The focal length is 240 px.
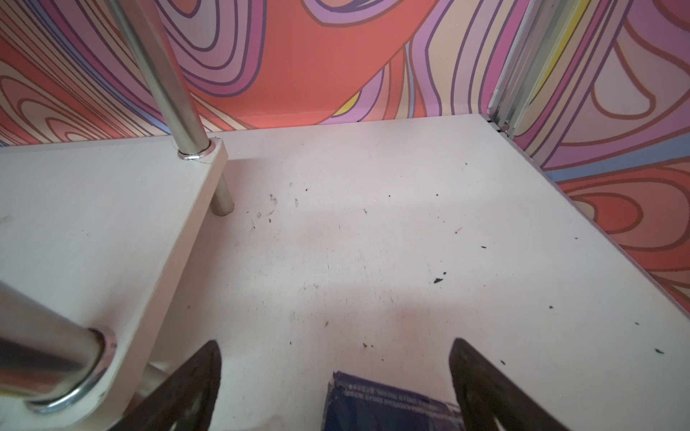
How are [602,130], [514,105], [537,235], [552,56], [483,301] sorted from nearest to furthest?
1. [483,301]
2. [537,235]
3. [602,130]
4. [552,56]
5. [514,105]

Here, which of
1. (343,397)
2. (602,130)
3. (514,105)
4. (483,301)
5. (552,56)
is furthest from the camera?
(514,105)

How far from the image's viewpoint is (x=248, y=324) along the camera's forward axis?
0.175m

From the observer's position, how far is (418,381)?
148mm

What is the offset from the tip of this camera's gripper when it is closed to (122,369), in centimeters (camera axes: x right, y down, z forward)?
(-8.6, 1.0, 0.6)

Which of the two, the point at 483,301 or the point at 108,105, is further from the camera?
the point at 108,105

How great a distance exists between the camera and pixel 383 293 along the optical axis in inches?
7.32

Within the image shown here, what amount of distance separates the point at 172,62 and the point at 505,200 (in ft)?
1.026

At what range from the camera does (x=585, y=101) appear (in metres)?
0.286

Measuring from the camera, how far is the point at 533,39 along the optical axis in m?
0.326

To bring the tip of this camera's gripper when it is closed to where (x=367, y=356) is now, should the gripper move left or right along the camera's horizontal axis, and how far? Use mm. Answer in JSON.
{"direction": "right", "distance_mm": 25}

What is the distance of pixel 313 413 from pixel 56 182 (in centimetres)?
25.2

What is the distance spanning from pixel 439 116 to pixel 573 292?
0.310 m

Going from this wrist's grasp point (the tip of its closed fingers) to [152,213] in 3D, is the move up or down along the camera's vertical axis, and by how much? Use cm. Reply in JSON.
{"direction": "up", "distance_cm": 5.1}

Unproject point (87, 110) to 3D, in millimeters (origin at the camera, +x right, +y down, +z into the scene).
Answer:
(-387, -156, 384)

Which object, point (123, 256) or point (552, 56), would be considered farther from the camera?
point (552, 56)

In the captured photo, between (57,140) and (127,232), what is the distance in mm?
449

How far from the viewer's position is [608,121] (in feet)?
0.864

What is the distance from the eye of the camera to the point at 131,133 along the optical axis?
1.343 feet

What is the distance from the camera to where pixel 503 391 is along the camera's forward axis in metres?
0.066

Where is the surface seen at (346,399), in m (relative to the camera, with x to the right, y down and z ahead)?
(0.008, 0.086, 0.119)

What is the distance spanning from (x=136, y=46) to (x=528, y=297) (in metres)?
0.317

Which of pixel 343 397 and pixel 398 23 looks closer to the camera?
pixel 343 397

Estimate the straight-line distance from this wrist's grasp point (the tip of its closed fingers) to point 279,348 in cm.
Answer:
8.4

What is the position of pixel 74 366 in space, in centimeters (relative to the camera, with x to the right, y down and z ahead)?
(-9.7, 5.4, 9.2)

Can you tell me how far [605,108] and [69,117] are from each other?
0.735m

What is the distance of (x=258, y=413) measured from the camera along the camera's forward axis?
141 mm
